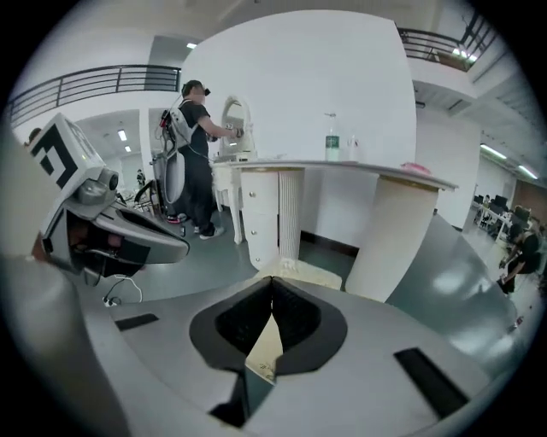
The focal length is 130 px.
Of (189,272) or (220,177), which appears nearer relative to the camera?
(189,272)

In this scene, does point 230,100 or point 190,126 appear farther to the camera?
point 230,100

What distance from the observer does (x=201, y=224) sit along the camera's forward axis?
47.96 inches

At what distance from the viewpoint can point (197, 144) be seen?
1.00 m

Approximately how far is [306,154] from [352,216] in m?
0.59

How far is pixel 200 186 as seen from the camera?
44.78 inches

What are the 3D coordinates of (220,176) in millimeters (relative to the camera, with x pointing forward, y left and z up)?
(1126, 504, 354)

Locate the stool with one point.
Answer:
[312, 276]

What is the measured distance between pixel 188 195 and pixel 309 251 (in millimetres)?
1294

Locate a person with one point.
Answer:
[196, 154]

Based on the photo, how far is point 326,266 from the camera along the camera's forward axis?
91.7 centimetres

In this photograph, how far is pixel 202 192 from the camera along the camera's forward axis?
1166mm

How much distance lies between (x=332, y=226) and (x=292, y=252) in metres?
0.46

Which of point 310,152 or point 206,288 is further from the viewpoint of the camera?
point 310,152

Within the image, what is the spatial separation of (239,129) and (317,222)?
133.5 centimetres

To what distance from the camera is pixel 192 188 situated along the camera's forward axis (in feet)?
3.69

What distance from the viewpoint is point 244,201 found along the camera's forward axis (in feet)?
2.41

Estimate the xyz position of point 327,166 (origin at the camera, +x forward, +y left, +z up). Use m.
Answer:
(0.439, -0.197, 0.177)

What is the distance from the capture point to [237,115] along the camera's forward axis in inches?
51.60
